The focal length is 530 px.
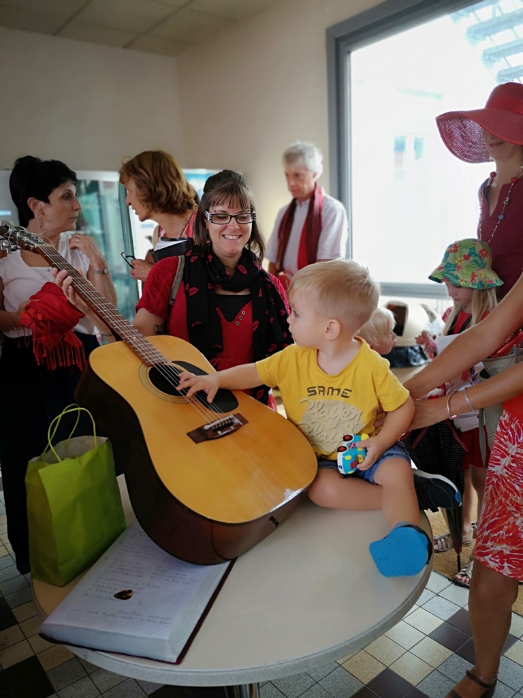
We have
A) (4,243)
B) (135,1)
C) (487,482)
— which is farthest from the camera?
(135,1)

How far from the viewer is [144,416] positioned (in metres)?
1.00

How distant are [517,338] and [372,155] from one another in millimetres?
3069

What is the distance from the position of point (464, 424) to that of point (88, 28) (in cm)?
445

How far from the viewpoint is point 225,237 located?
4.85ft

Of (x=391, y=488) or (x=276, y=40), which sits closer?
(x=391, y=488)

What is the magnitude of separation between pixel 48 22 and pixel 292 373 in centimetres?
445

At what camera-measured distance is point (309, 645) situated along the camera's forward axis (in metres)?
0.73

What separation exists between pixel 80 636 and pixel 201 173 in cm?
441

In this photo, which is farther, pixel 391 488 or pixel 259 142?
pixel 259 142

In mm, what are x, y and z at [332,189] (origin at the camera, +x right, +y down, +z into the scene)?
(556, -1247, 4117)

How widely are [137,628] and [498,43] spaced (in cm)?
357

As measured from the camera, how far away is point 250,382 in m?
1.22

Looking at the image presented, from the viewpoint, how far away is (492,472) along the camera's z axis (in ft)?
3.99

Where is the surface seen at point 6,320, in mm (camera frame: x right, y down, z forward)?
(-839, -93, 1733)

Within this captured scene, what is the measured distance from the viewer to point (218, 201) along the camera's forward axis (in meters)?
1.46

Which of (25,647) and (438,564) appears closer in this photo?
(25,647)

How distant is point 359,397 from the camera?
3.69 ft

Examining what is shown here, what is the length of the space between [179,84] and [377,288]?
16.6 ft

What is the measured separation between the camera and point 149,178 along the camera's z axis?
184 cm

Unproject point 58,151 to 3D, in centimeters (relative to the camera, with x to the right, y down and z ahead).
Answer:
(-181, -176, 472)

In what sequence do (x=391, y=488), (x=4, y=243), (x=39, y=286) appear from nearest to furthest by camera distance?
(x=391, y=488)
(x=4, y=243)
(x=39, y=286)

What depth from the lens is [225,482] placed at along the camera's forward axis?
907 mm
